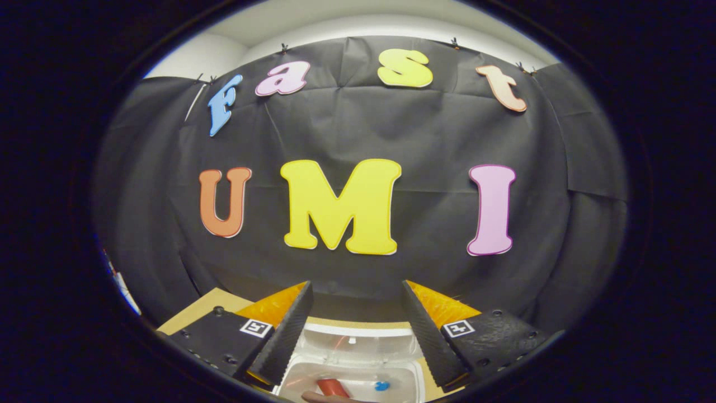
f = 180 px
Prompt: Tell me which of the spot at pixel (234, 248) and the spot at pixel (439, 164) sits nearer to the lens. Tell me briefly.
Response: That's the spot at pixel (439, 164).

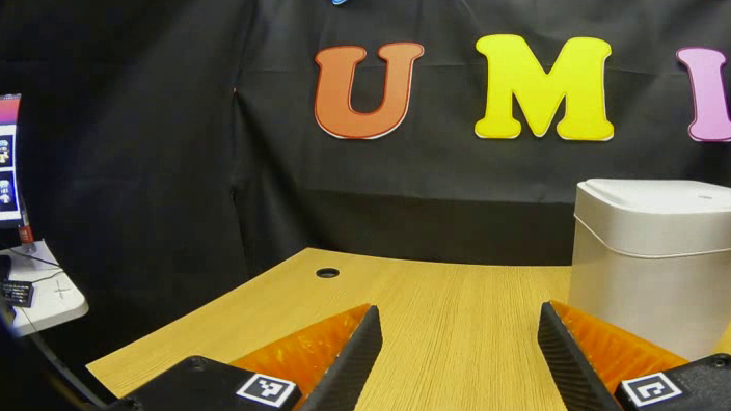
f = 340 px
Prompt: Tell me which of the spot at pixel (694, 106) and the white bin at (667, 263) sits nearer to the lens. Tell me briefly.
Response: That's the white bin at (667, 263).

